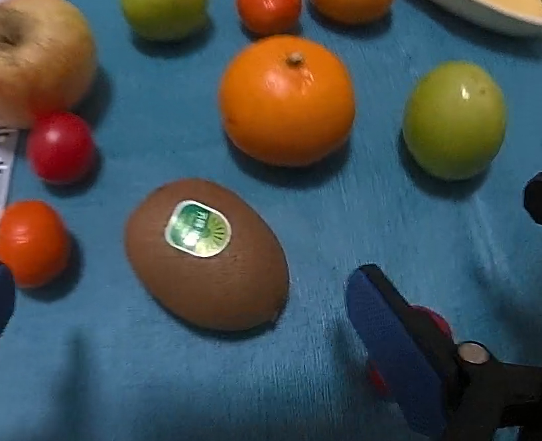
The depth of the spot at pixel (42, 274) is five inches.
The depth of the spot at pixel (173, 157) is seven inches.
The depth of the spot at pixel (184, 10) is eight inches.
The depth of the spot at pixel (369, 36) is nine inches.
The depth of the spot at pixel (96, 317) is six inches.
